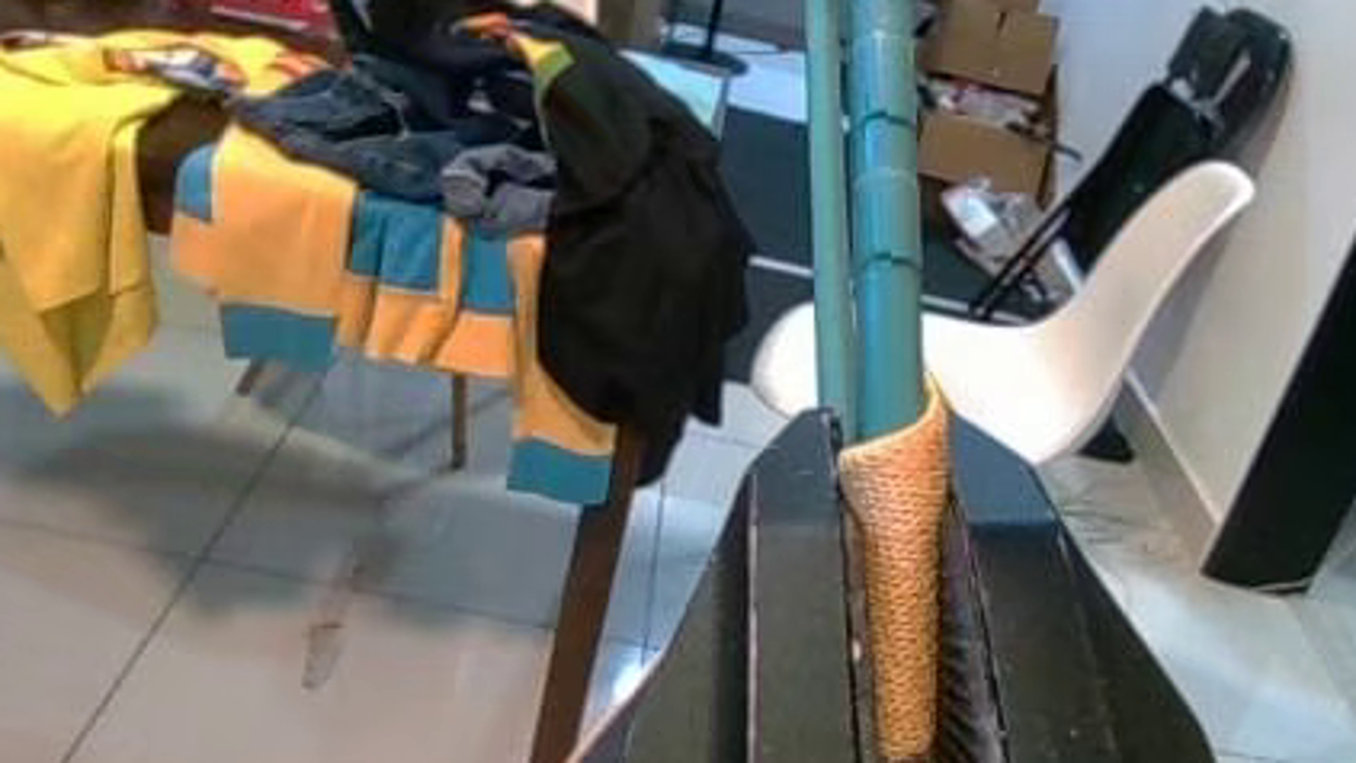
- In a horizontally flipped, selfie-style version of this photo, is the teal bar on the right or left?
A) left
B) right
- A
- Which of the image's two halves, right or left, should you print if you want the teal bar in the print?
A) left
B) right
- B
